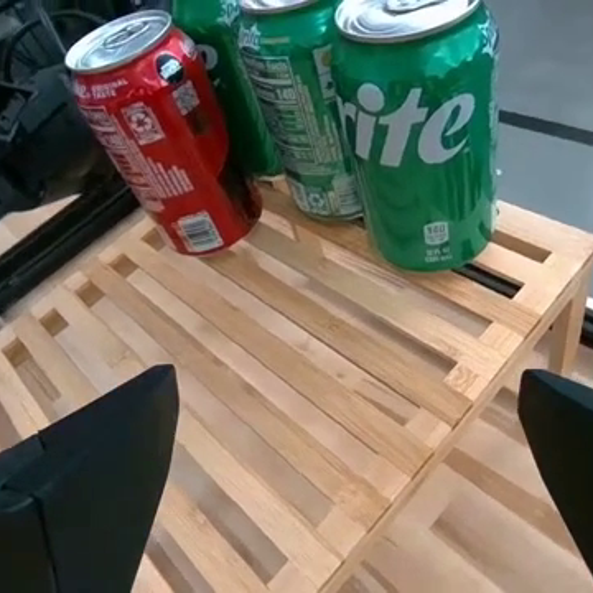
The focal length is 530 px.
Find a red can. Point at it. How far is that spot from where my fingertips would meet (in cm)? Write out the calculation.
Where the fingertips would meet: at (364, 387), depth ≈ 10.9 cm
Red can: at (149, 107), depth ≈ 24.5 cm
Forward = object depth - fingertip depth = 24.5 - 10.9 = 13.6 cm
Right of the fingertips ≈ -8.6 cm
Down from the fingertips ≈ -10.6 cm
Distance = sqrt(forward^2 + right^2 + down^2) = sqrt(13.6^2 + (-8.6)^2 + (-10.6)^2) = 19.3 cm
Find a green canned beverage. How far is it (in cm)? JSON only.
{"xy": [244, 122], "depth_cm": 30.8}
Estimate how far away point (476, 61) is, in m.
0.190
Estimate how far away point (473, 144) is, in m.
0.213
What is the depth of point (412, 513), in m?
0.363
